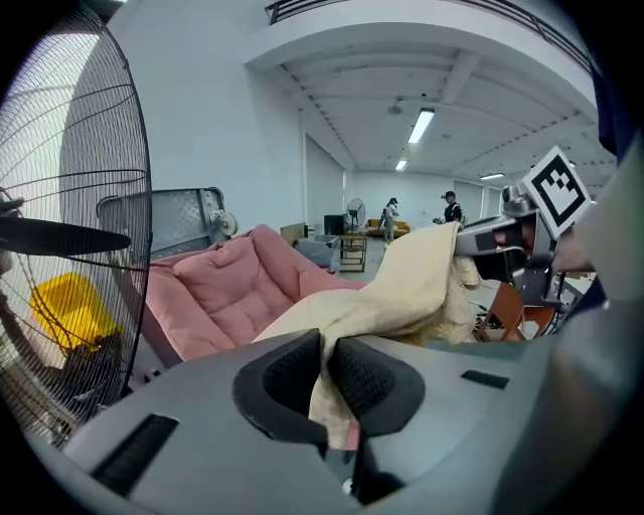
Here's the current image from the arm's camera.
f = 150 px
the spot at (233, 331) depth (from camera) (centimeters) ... 45
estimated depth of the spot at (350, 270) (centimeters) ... 311
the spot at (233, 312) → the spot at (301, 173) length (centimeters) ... 216
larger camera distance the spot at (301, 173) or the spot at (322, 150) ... spot at (322, 150)
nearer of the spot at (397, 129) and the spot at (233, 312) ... spot at (233, 312)
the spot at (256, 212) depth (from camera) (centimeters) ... 137
